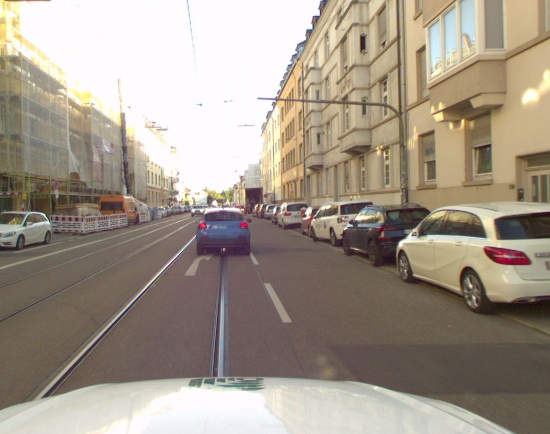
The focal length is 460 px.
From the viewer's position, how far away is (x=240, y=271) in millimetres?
10790

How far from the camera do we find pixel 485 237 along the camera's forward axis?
22.3ft

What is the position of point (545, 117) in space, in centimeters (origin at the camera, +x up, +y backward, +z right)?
(235, -1172, 634)

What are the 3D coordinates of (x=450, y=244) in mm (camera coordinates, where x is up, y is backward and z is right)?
(-425, -7725, 2729)

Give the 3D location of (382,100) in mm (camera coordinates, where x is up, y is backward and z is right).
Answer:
(5635, -22978, 5070)

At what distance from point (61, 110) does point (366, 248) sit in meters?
23.6

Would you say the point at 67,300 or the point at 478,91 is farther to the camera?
the point at 478,91

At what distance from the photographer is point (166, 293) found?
798cm

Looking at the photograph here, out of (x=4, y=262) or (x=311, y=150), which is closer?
(x=4, y=262)

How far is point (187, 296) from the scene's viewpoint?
25.2 feet

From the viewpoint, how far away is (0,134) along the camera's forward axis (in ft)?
72.4

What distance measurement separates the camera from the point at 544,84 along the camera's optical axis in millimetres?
11671

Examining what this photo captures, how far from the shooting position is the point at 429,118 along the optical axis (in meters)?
17.8

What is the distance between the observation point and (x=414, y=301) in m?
7.73

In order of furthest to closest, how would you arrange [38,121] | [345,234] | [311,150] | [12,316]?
[311,150] > [38,121] > [345,234] > [12,316]

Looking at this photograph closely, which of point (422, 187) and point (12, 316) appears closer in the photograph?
point (12, 316)

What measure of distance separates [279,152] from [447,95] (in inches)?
1970

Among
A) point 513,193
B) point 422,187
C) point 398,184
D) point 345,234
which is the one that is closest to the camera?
point 513,193

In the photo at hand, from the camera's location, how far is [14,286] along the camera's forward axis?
28.6 feet

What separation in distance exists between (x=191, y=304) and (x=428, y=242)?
431 centimetres

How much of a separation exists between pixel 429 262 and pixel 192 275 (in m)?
4.78

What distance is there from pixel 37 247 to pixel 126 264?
8.68 meters

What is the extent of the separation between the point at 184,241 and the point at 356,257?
869 centimetres
